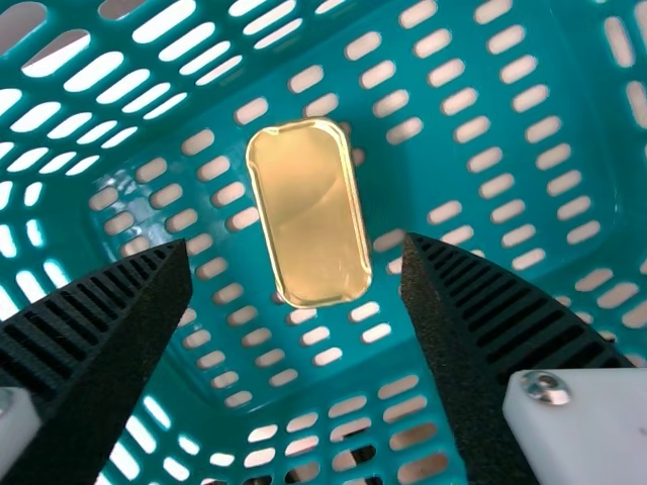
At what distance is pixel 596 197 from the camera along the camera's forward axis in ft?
0.78

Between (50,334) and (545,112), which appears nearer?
(50,334)

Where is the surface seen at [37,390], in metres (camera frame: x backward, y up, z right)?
(-0.072, -0.028, -0.053)

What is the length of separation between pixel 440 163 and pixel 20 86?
0.20 meters

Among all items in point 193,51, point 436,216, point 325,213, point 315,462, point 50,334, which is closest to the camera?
point 50,334

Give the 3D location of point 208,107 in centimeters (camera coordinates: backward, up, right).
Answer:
(-23.1, 7.6, -6.7)

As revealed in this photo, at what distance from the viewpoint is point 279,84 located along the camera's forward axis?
228 mm

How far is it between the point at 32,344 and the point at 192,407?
20.9 centimetres

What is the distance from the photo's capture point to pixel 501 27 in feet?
0.70

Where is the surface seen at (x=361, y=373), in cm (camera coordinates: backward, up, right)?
(-26.0, -9.0, 2.5)

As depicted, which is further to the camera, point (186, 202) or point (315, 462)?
point (186, 202)

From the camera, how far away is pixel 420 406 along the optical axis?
0.22 metres

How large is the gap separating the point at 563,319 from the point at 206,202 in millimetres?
207

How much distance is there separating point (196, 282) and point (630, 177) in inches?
10.54

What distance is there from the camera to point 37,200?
0.723ft

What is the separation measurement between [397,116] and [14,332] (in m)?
0.20

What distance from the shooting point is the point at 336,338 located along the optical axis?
26.6 centimetres

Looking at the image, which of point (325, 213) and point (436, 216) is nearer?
point (325, 213)

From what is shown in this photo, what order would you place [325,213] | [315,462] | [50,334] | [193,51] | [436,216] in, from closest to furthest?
[50,334] → [193,51] → [325,213] → [315,462] → [436,216]

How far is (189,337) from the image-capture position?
0.27 meters

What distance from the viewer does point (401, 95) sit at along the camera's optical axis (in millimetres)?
227

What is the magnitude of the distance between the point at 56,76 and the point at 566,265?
28.0 centimetres

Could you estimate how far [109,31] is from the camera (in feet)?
0.44
